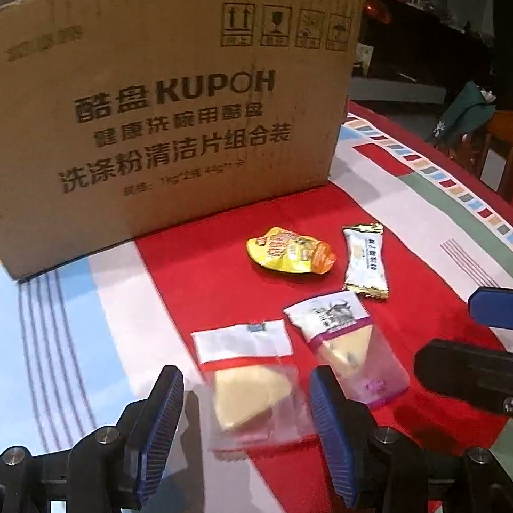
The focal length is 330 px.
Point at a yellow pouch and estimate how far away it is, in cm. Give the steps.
Location: (290, 250)
Opposite edges: (247, 240), (333, 266)
Apparent size = sqrt((333 - 247)^2 + (266 - 240)^2) = 90 px
True size: about 4.7 cm
Distance = focal length * true size / apparent size = 330 * 4.7 / 90 = 17.2 cm
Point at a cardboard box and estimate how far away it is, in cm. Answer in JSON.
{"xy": [143, 114], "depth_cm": 13.3}
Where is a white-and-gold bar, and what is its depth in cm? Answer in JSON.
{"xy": [364, 260], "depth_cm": 17.5}
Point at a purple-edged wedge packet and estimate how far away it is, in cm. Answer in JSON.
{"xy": [344, 344], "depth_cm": 13.8}
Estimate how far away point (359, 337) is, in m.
0.142
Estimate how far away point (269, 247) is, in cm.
16.8
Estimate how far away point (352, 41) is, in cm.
14.4
